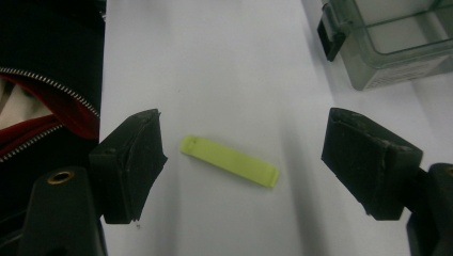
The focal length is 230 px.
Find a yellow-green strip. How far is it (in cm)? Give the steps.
Pixel: (216, 154)
Edges: (183, 140), (277, 179)
Apparent span = √((277 − 183)² + (179 − 140)²) = 102 px
Physical span ≈ 6.7 cm
Distance from the camera = focal length × physical span ÷ apparent span = 230 × 6.7 ÷ 102 = 15.1 cm
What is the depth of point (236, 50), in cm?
17.8
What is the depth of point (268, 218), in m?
0.136
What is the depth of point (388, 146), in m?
0.069
